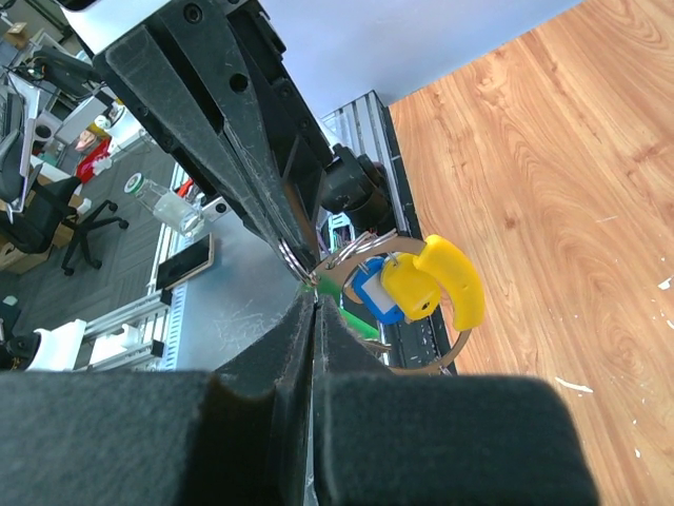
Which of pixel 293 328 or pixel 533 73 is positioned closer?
pixel 293 328

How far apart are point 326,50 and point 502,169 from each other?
39.3cm

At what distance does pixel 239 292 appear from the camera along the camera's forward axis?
73.6 cm

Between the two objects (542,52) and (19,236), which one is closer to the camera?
(542,52)

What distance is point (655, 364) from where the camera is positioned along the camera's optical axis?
1.251 ft

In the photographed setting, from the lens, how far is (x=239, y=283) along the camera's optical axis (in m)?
0.749

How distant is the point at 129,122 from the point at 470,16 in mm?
1084

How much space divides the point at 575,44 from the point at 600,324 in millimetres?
440

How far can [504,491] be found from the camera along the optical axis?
0.028 m

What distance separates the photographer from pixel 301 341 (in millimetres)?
98

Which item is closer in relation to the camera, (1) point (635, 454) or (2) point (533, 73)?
(1) point (635, 454)

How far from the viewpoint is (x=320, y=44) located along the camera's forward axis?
73.5 cm

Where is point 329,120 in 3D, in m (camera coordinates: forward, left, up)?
(0.850, 0.010, 0.269)

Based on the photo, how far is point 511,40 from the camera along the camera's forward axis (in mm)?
690

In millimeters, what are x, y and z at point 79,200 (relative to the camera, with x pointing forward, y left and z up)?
(3360, 2105, 410)

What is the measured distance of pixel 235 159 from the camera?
168 millimetres

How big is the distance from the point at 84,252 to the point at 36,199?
1.533 feet

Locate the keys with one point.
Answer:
(405, 295)
